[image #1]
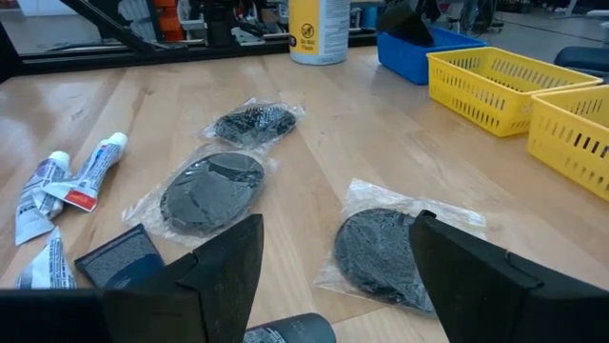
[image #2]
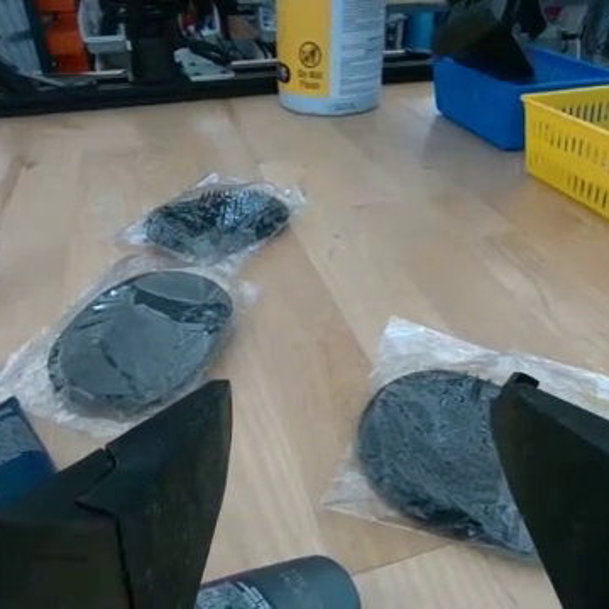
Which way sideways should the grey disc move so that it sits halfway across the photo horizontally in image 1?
right
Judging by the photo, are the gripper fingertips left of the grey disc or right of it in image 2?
right
